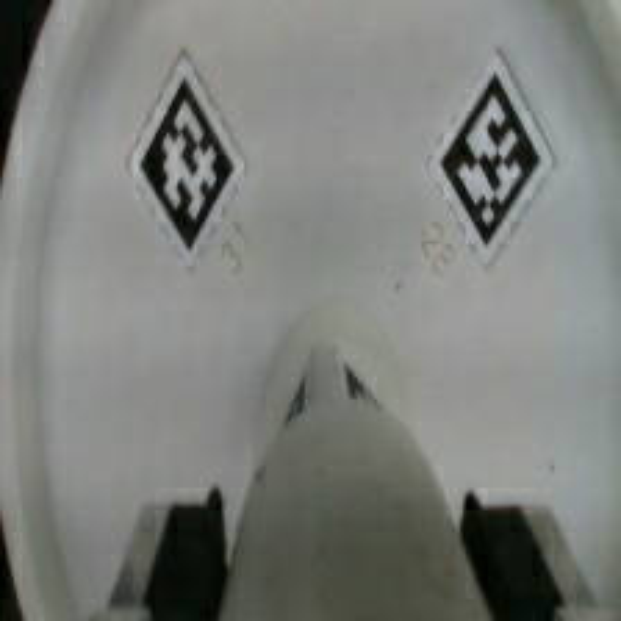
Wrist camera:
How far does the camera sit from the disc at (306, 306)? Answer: The disc at (306, 306) sits about 14.9 centimeters away.
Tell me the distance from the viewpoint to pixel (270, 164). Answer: Roughly 14.5 centimeters from the viewpoint.
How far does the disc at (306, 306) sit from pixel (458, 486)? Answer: approx 6.4 centimeters
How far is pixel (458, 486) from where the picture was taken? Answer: 15.3 centimeters or so.
